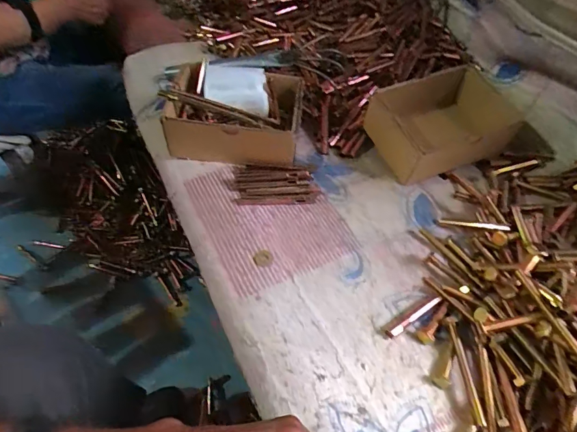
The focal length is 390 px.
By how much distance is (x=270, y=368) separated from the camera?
1.272 ft

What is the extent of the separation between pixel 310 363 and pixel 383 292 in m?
0.13

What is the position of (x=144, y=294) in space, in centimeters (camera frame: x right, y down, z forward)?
(-35.4, 19.2, 95.4)

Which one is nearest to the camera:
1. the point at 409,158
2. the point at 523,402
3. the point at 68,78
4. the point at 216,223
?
the point at 523,402

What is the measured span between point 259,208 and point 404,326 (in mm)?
229

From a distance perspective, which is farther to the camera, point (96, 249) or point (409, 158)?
point (96, 249)

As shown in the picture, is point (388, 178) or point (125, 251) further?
point (125, 251)

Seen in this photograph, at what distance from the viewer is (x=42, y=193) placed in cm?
106.8

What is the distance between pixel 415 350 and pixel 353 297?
0.283ft

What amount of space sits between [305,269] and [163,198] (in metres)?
0.72

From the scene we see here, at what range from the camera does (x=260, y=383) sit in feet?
1.26

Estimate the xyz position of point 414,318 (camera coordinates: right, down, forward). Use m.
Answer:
(0.141, 0.115, 0.435)

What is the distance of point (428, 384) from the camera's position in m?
0.40

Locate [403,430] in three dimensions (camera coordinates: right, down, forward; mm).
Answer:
(108, 201, 364)

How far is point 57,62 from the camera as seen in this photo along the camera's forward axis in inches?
31.95

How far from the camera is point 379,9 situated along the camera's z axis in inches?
30.41

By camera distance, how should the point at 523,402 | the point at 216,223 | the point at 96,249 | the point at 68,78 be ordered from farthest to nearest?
1. the point at 96,249
2. the point at 68,78
3. the point at 216,223
4. the point at 523,402

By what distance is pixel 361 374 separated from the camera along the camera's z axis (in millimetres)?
395

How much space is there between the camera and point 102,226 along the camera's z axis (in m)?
1.02

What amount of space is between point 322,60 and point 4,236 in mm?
933

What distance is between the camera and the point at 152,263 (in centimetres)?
99.0

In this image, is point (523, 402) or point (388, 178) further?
point (388, 178)
